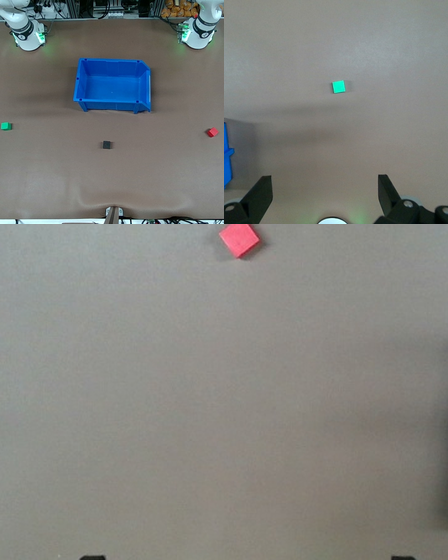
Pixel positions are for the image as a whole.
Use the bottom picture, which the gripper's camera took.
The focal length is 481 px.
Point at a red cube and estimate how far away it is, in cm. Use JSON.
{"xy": [240, 235], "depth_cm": 56.0}
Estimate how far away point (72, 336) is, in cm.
62.5
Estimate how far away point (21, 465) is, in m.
0.675
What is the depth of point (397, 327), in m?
0.609
